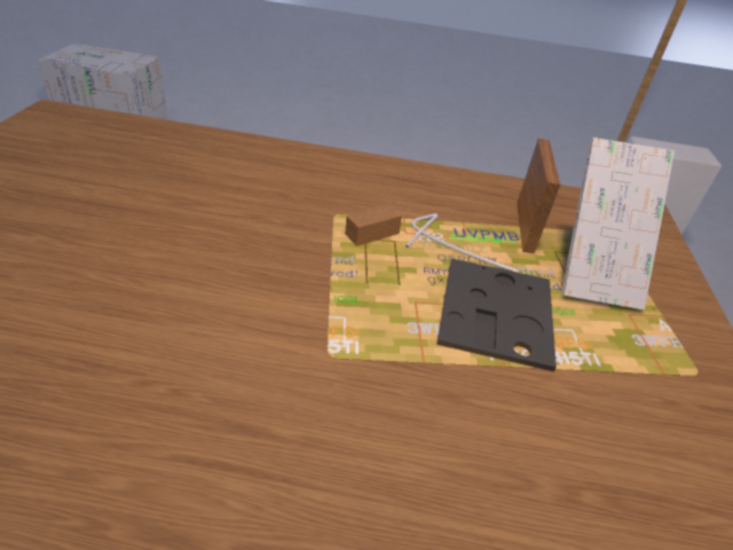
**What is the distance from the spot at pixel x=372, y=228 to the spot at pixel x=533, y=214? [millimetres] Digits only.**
272

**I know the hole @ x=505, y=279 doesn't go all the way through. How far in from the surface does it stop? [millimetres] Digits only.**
8

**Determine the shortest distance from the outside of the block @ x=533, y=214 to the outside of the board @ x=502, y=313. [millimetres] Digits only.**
75

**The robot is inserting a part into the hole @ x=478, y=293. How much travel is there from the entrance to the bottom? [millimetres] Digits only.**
6

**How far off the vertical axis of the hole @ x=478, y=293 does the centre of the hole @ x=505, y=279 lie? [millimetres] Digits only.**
64

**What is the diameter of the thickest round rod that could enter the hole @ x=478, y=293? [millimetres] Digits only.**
26

